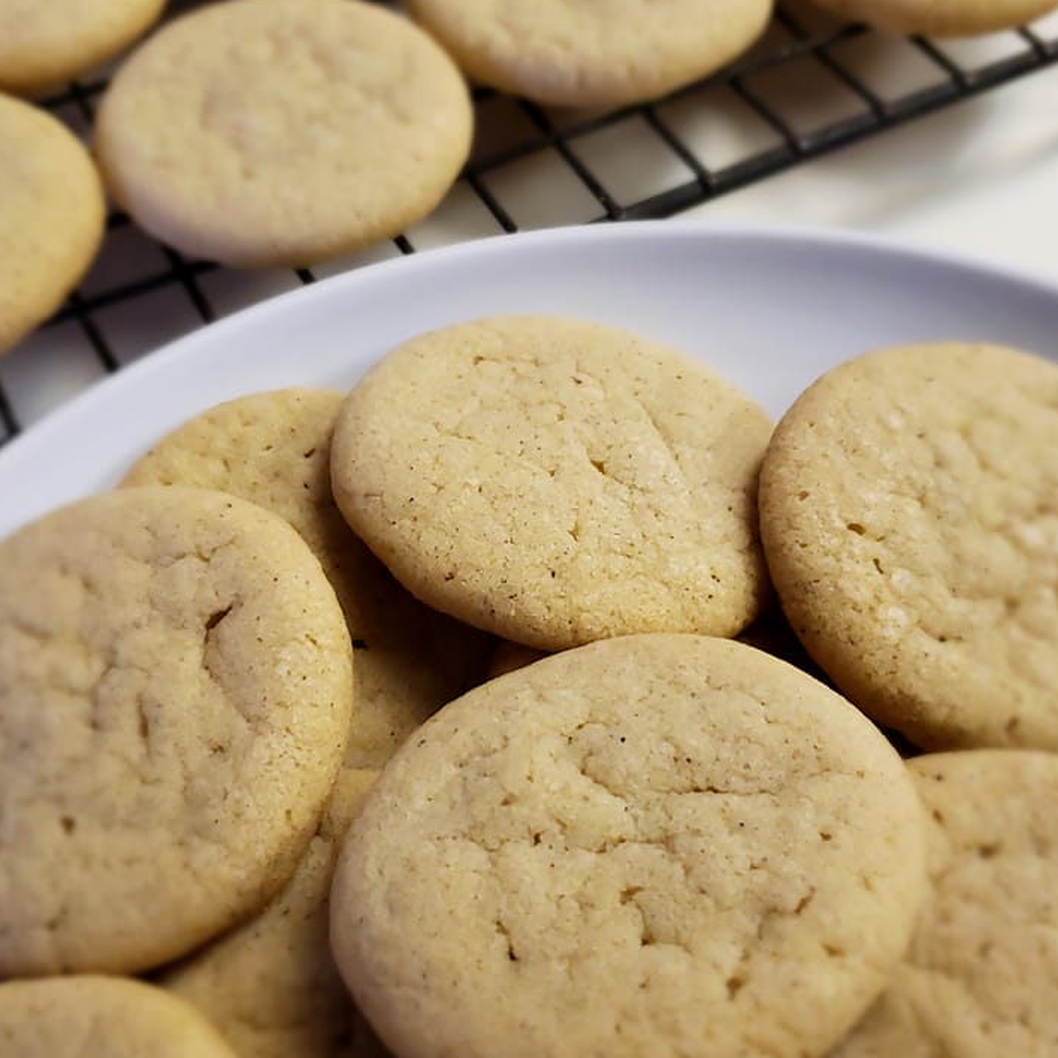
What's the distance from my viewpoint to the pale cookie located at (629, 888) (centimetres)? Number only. 23.8
